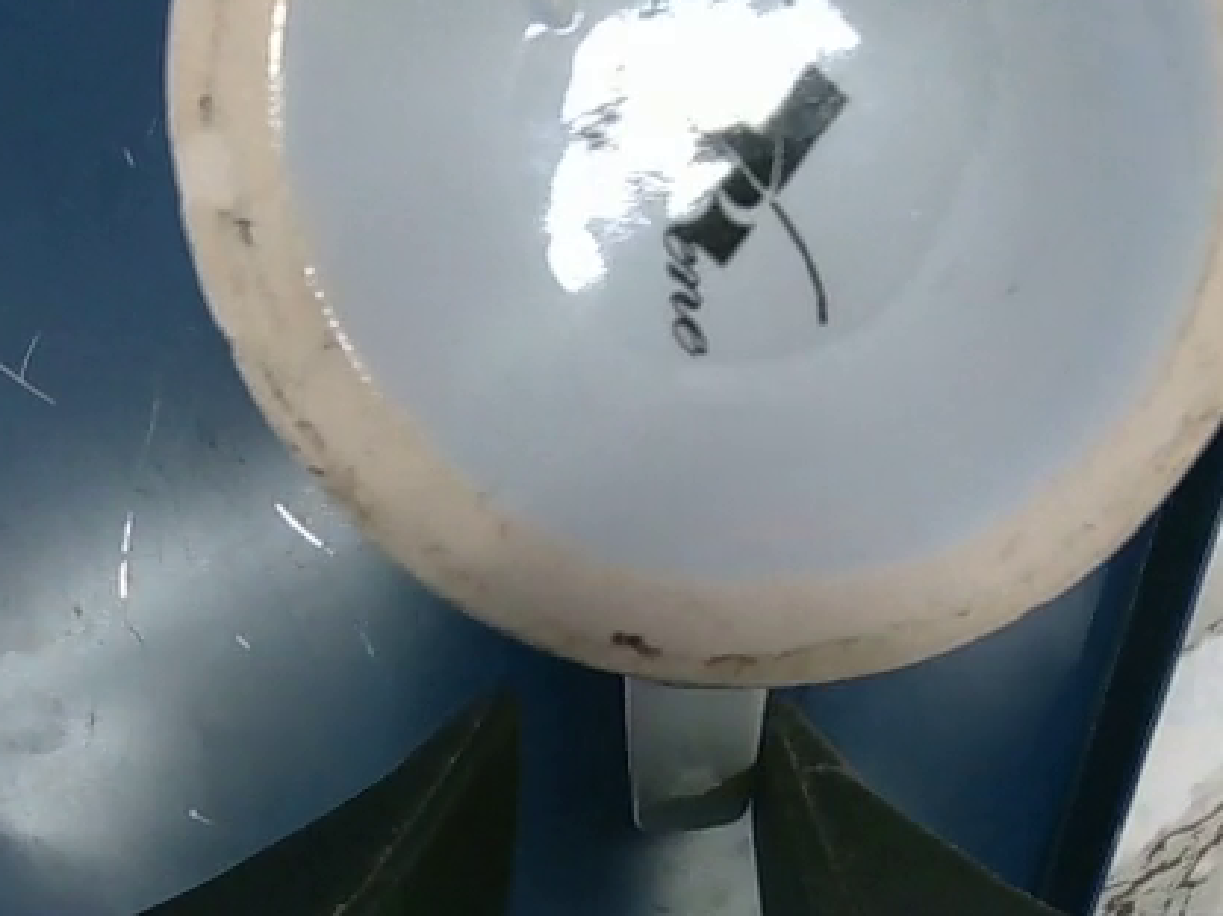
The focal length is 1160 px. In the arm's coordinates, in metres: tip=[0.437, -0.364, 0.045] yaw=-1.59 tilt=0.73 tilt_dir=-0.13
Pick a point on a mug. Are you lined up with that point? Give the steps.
Mug: at (750, 260)
Where the gripper would land if it went straight down: (633, 721)
Offset right in the image ≈ 0.005 m
Offset up in the image ≈ 0.050 m
Image right, in the arm's axes = (cos(yaw), sin(yaw)) = (cos(-1.59), sin(-1.59)) = (-0.019, -1.000)
Image up, in the arm's axes = (-sin(yaw), cos(yaw)) = (1.000, -0.019)
Move = offset right * image right + offset up * image up = 0.005 * (-0.019, -1.000) + 0.050 * (1.000, -0.019) = (0.050, -0.006) m
Target = tip + move = (0.437, -0.364) + (0.050, -0.006) = (0.487, -0.370) m
Length of the move = sqrt(0.050^2 + (-0.006)^2) = 0.050 m
Lined up (within 0.02 m)? 0.050 >= 0.02, so no
